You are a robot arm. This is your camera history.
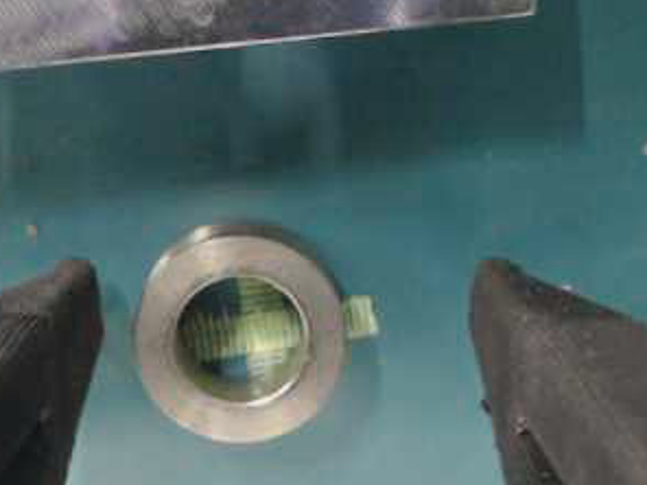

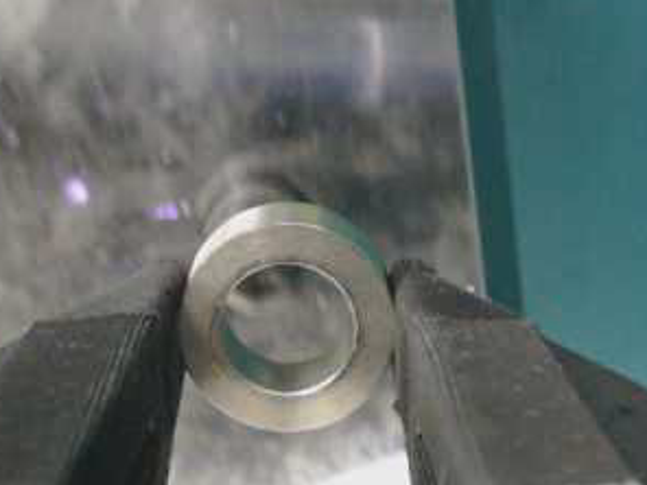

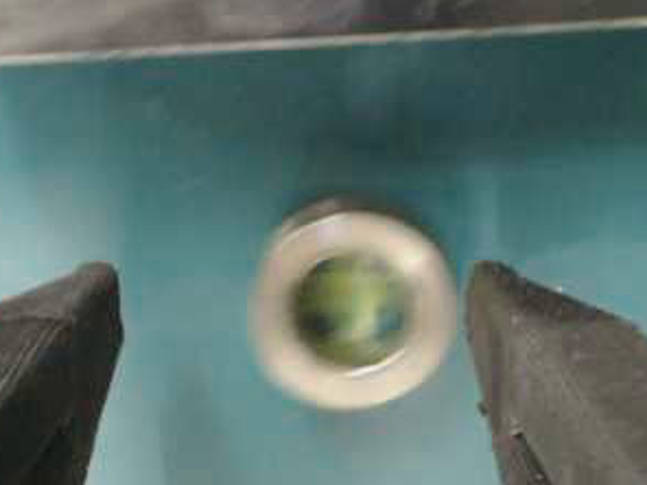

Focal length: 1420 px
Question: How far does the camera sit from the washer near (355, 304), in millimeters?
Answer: 180 millimetres

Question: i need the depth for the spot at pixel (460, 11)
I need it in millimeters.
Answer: 146 millimetres

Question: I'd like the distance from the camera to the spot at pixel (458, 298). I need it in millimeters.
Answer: 179 millimetres

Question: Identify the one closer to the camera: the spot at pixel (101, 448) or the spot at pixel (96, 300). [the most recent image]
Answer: the spot at pixel (96, 300)

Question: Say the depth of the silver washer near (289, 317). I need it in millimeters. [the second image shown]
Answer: 230 millimetres

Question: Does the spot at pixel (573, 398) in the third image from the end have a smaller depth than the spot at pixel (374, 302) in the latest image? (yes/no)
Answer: yes

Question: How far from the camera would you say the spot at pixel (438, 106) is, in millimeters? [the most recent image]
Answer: 173 millimetres

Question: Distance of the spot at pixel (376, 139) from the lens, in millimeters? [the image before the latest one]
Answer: 227 millimetres

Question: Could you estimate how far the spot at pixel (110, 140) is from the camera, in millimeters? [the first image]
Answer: 166 millimetres

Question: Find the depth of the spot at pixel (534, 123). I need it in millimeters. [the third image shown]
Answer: 174 millimetres

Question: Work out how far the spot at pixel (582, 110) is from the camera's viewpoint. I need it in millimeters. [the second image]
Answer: 253 millimetres

